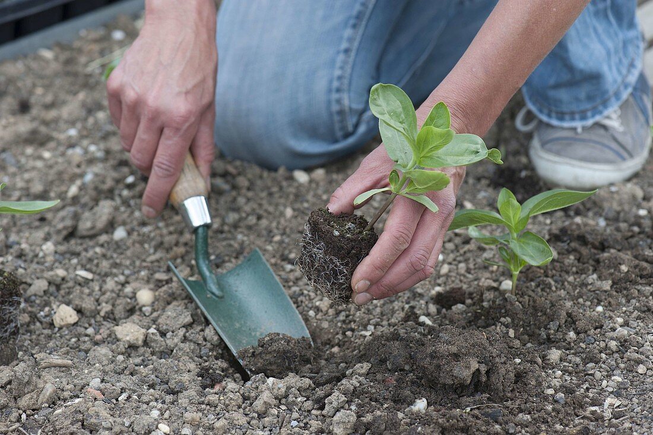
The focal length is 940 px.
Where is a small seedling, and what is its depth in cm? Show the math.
Position in the image: (515, 227)
Opposite edges: (450, 229), (595, 192)
Apparent size = √((595 - 450)² + (229 - 192)²) = 150 px
Actual size ≈ 14.0 cm
Depth = focal length × actual size / apparent size = 940 × 14.0 / 150 = 87.7 cm
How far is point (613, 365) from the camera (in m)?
0.852
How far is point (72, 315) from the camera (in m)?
0.952
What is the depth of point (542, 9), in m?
0.809
